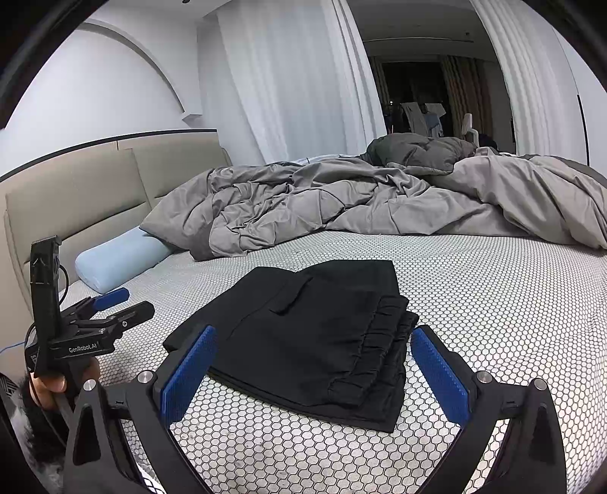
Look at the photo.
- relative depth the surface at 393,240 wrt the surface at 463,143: -14 centimetres.
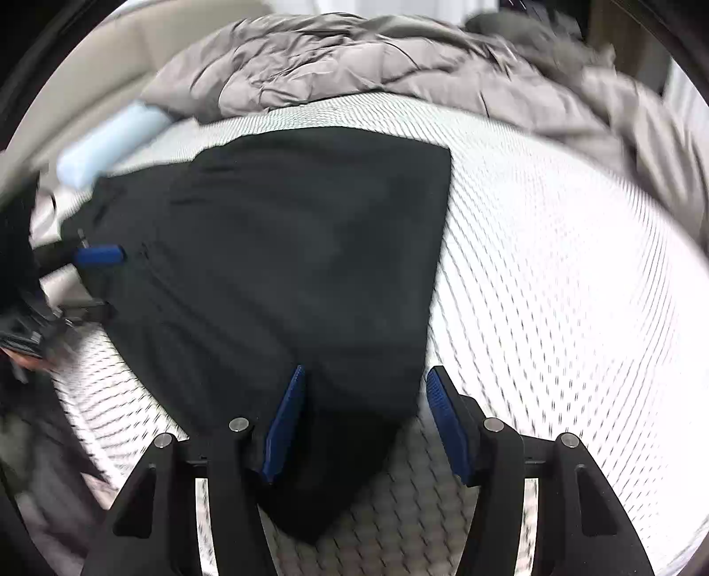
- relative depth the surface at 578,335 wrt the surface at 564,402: 2 centimetres.
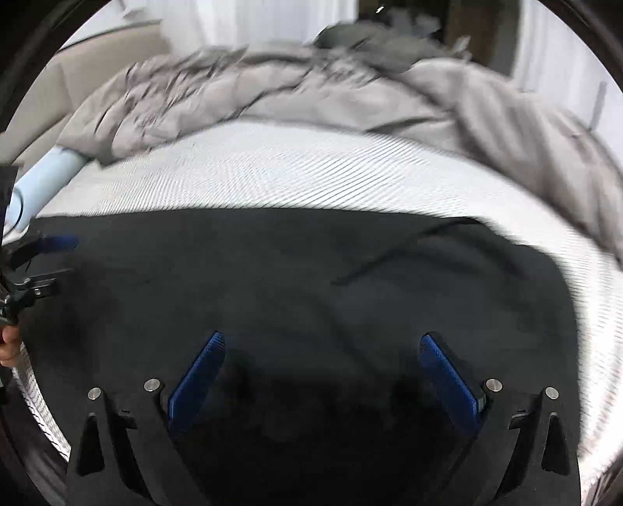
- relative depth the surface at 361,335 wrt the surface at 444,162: -23 centimetres.
